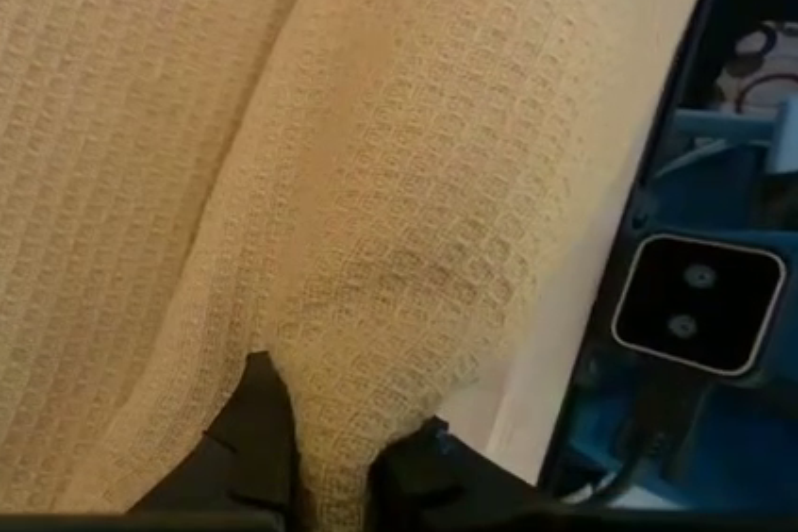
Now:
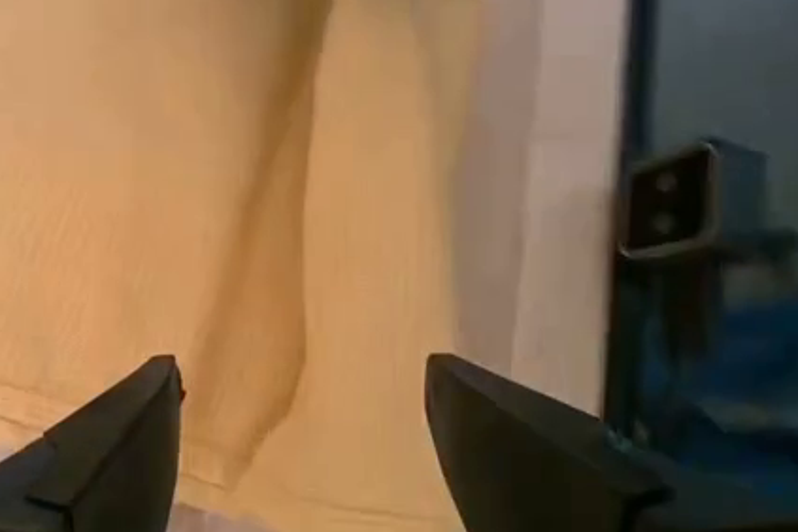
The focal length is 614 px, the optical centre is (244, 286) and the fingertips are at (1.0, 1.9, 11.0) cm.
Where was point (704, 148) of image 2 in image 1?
[770, 257]
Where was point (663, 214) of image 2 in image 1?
[686, 317]
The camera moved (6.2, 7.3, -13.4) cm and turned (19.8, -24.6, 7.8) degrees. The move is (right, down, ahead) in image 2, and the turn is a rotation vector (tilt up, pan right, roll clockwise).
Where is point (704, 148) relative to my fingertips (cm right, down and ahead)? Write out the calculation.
Match in image 1: (770, 257)
Lens distortion: small
Corrected for the turn = (770, 257) rotated by (-19.8, 24.6, -7.8) degrees = (1607, 380)
Disparity in x = 1607 − 704 = 903 px
Pixels from centre = 1607 − 244 = 1363 px
Depth = (focal length × move right − pixels from centre × move ahead) / disparity = (614 × 6.2 − 1363 × (-13.4)) / 903 = (3806.8 − (-18264.2)) / 903 = 22071 / 903 = 24.4 cm
Right of the camera ≈ 18.5 cm
Down from the camera ≈ -5.6 cm
From the fingertips = (right, down, depth) − fingertips = (18.5, -5.6, 24.4) − (1.0, 1.9, 11.0) = (17.5, -7.5, 13.4) cm
If I closed now, would that point be between the fingertips? no
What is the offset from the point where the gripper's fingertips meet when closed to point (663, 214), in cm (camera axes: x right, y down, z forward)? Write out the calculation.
Match in image 1: (686, 317)
Lens distortion: small
Corrected for the turn = (686, 317) rotated by (-19.8, 24.6, -7.8) degrees = (1434, 507)
Disparity in x = 1434 − 663 = 771 px
Pixels from centre = 1434 − 244 = 1190 px
Depth = (focal length × move right − pixels from centre × move ahead) / disparity = (614 × 6.2 − 1190 × (-13.4)) / 771 = (3806.8 − (-15946)) / 771 = 19752.8 / 771 = 25.6 cm
Right of the camera ≈ 17.7 cm
Down from the camera ≈ -3.0 cm
From the fingertips = (right, down, depth) − fingertips = (17.7, -3.0, 25.6) − (1.0, 1.9, 11.0) = (16.7, -4.9, 14.6) cm
If I closed now, would that point be between the fingertips? no
